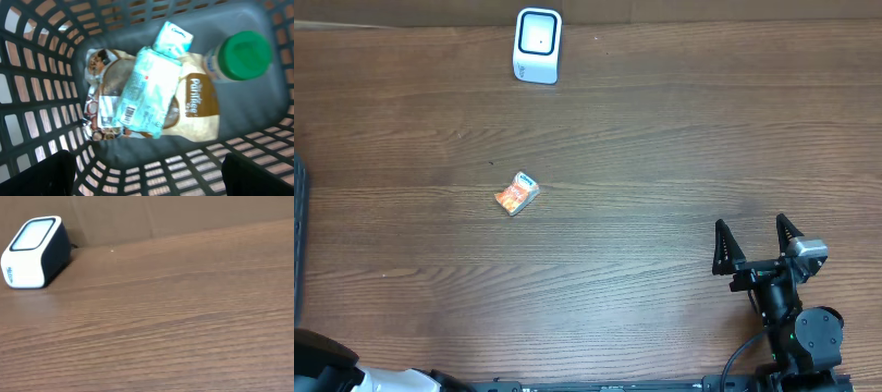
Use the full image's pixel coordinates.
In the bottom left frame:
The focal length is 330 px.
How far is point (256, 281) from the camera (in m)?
0.441
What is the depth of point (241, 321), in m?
0.379
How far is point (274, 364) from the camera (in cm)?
31.4
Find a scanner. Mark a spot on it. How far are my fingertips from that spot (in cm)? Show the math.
Where the fingertips would meet: pixel (161, 367), depth ≈ 9.5 cm
Scanner: pixel (35, 252), depth ≈ 55.5 cm
Forward = object depth − fingertip depth = 55.5 − 9.5 = 46.0 cm
Right of the fingertips ≈ -21.3 cm
Down from the fingertips ≈ -2.5 cm
Total distance = √(forward² + right² + down²) = √(46.0² + (-21.3)² + (-2.5)²) = 50.8 cm
